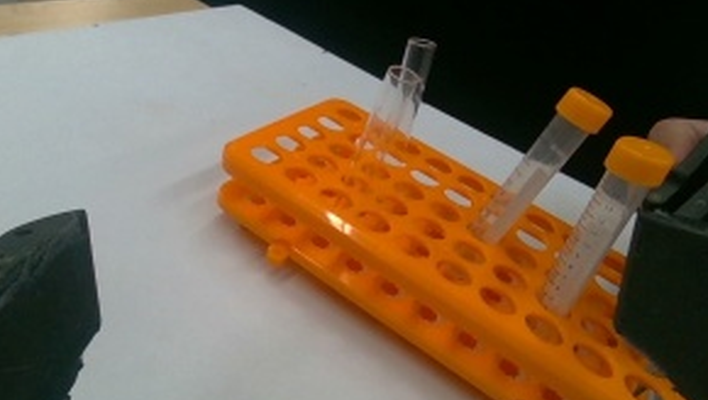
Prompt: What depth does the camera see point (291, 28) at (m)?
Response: 1.359 meters

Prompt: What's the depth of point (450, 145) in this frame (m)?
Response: 0.475 meters

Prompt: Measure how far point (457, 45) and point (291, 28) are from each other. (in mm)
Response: 452 millimeters

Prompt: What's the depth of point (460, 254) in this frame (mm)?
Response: 278 millimeters

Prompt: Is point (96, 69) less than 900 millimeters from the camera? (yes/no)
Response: yes

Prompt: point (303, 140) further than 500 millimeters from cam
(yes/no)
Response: no

